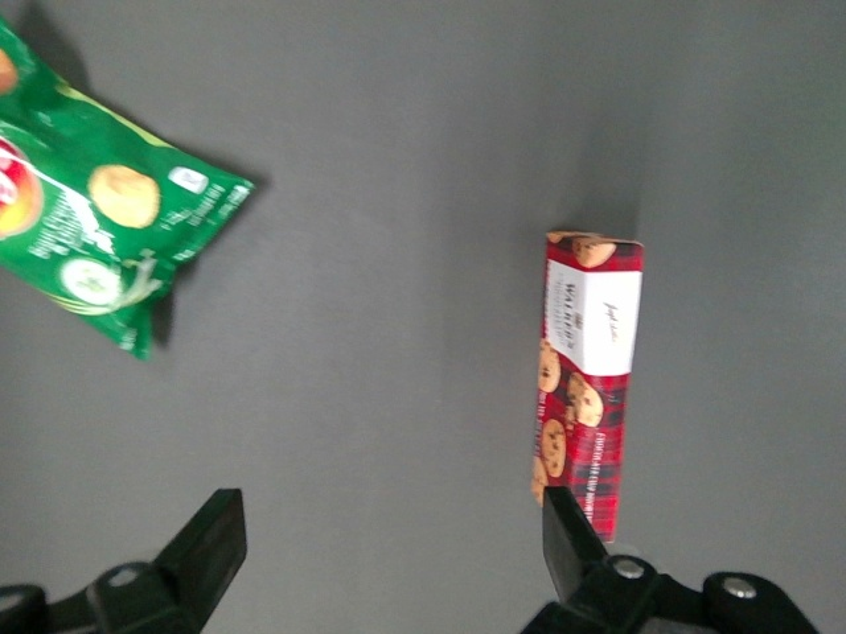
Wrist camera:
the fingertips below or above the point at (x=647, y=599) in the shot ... above
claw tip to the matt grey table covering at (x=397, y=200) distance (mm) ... 287
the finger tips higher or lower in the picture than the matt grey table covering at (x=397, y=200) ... lower
